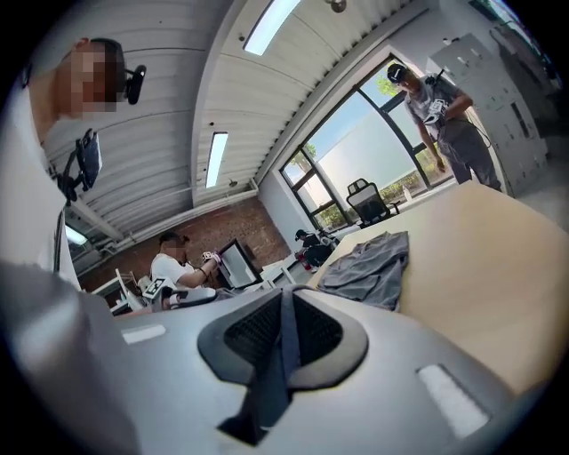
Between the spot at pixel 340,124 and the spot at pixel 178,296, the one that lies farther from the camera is the spot at pixel 340,124.
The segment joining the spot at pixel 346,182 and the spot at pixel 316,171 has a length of 0.7 m.
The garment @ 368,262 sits 0.5 m from the camera.
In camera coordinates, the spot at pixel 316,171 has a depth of 2.8 m.
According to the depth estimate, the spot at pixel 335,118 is 2.1 m from the camera.
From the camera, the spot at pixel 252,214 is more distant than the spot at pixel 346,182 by 1.3 m.
